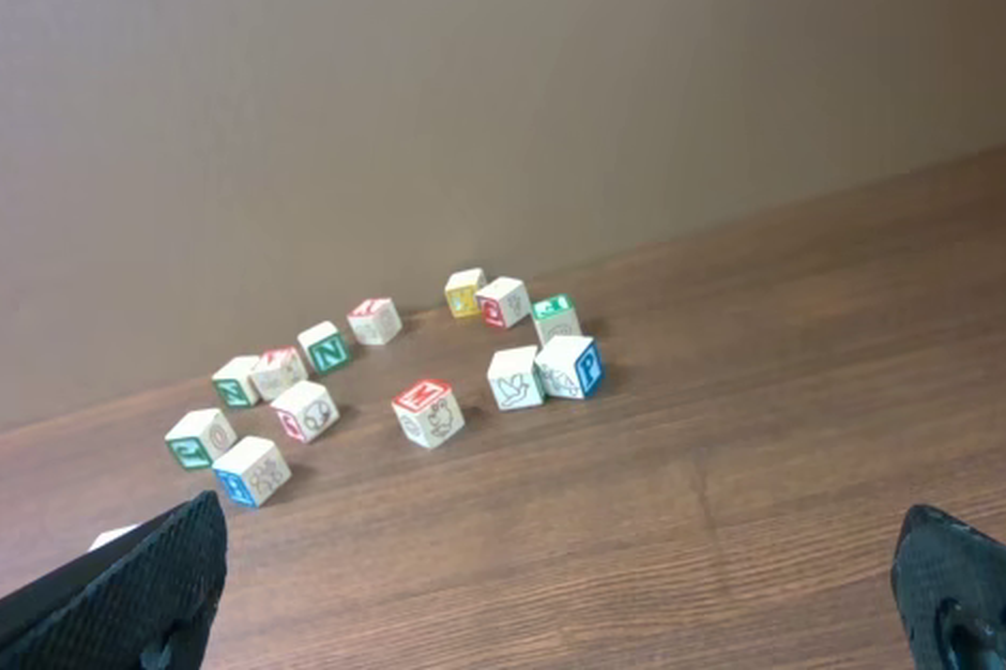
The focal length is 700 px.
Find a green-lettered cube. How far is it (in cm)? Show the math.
Position in the image: (197, 437)
Edges: (175, 459), (224, 418)
Apparent size = √((224 - 175)² + (459 - 418)²) = 64 px
True size ≈ 4.4 cm
Depth = focal length · true size / apparent size = 700 · 4.4 / 64 = 48.1 cm
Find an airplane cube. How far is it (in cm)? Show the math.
Position in the image: (251, 467)
Edges: (228, 492), (277, 450)
Apparent size = √((277 - 228)² + (492 - 450)²) = 65 px
True size ≈ 3.9 cm
Depth = focal length · true size / apparent size = 700 · 3.9 / 65 = 42.0 cm
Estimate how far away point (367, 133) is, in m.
0.58
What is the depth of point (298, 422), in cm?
48.4
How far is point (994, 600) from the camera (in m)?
0.07
